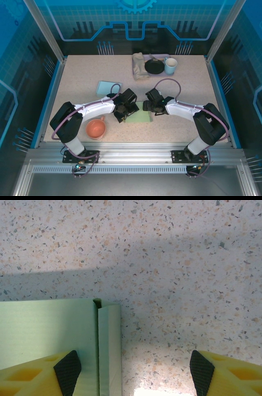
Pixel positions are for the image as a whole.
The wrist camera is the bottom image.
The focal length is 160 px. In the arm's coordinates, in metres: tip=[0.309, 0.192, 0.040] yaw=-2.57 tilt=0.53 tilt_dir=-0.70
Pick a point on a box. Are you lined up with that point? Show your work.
Box: pixel (45, 330)
Going straight down, the gripper lands at: (141, 345)
Offset right in the image ≈ -0.058 m
Offset up in the image ≈ 0.016 m
Image right, in the arm's axes = (cos(yaw), sin(yaw)) = (cos(-2.57), sin(-2.57)) = (-0.841, -0.541)
Image up, in the arm's axes = (-sin(yaw), cos(yaw)) = (0.541, -0.841)
Move = offset right · image right + offset up · image up = -0.058 · (-0.841, -0.541) + 0.016 · (0.541, -0.841) = (0.057, 0.018) m
Goal = tip + move = (0.309, 0.192) + (0.057, 0.018) = (0.366, 0.210) m
Length of the move = √(0.057² + 0.018²) = 0.060 m
Lined up (within 0.02 m)? 0.060 ≥ 0.02, so no
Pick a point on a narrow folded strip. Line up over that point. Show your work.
Narrow folded strip: pixel (109, 347)
Going straight down, the gripper lands at: (141, 345)
Offset right in the image ≈ -0.015 m
Offset up in the image ≈ 0.006 m
Image right, in the arm's axes = (cos(yaw), sin(yaw)) = (cos(-2.57), sin(-2.57)) = (-0.841, -0.541)
Image up, in the arm's axes = (-sin(yaw), cos(yaw)) = (0.541, -0.841)
Move = offset right · image right + offset up · image up = -0.015 · (-0.841, -0.541) + 0.006 · (0.541, -0.841) = (0.016, 0.003) m
Goal = tip + move = (0.309, 0.192) + (0.016, 0.003) = (0.325, 0.195) m
Length of the move = √(0.016² + 0.003²) = 0.016 m
Lined up already (within 0.02 m)? 0.016 < 0.02, so yes
